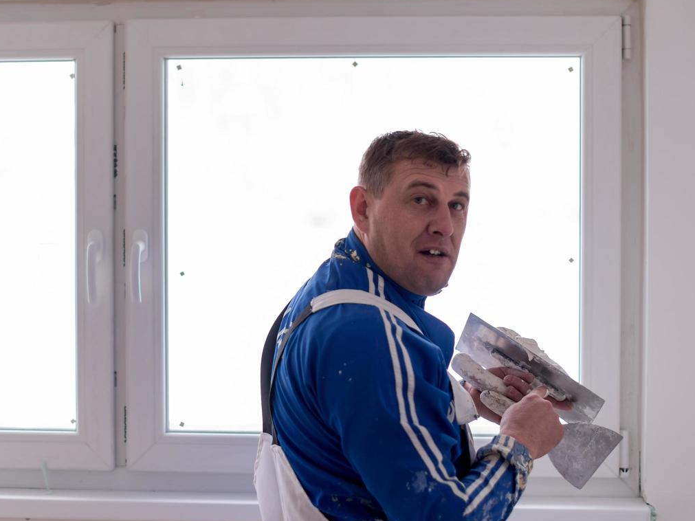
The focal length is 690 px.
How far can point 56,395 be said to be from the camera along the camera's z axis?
168 centimetres

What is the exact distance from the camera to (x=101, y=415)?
164 centimetres

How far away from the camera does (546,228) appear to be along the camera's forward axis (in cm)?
168

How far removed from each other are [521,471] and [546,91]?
1.01 meters

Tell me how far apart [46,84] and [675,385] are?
1.65 metres

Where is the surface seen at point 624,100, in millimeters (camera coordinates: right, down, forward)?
(645, -376, 1656)

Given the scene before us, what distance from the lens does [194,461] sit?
1647 mm

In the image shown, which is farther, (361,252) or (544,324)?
(544,324)

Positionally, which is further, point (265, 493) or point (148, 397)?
point (148, 397)

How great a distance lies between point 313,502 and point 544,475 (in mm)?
824

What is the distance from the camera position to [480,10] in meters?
1.64

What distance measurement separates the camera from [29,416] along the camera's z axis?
66.3 inches

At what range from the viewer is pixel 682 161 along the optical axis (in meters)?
1.60

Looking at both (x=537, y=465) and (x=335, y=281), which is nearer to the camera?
(x=335, y=281)

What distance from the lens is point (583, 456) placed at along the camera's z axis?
1.26 metres

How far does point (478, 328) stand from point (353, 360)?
0.44m

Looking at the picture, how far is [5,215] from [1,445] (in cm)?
57

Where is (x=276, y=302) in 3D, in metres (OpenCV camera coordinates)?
(-0.18, 0.10, 1.69)

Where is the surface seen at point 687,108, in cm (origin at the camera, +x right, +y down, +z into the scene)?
(76, -34, 160)

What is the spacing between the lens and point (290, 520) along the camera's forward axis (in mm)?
1041

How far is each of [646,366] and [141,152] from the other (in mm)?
1273
